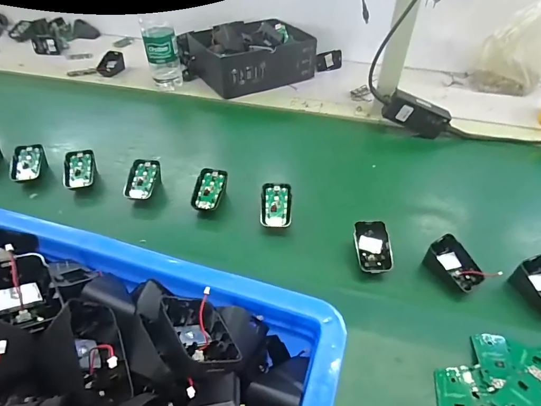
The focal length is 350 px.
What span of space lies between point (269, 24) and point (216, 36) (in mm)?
158

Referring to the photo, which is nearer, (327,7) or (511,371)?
(511,371)

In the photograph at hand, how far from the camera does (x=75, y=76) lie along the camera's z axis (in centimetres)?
84.2

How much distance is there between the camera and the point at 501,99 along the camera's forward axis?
0.769 m

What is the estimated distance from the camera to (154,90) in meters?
0.798

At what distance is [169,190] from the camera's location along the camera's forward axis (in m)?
0.579

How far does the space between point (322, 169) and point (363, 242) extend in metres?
0.322

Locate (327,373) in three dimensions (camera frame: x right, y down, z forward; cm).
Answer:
(3.8, 11.5, 23.8)

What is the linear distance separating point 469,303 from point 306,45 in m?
0.617

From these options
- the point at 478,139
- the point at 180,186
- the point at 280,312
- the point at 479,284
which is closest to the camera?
the point at 280,312

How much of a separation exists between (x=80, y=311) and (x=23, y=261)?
0.080m

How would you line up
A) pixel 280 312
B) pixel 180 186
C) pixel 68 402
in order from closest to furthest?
pixel 68 402, pixel 280 312, pixel 180 186

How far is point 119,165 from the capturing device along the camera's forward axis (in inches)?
24.57

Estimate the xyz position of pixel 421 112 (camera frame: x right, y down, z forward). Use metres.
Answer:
(0.273, -0.164, 0.642)

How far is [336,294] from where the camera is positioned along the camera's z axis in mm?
502

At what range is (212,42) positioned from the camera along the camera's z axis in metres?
0.792

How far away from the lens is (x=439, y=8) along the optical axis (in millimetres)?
818

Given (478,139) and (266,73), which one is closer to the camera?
(478,139)

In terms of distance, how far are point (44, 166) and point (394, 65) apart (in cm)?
63.9

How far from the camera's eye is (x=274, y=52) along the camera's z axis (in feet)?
2.509

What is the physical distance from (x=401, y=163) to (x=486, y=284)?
360 mm

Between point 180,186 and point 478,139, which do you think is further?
point 478,139

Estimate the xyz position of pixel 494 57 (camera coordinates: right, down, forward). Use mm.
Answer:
(475, -308, 750)
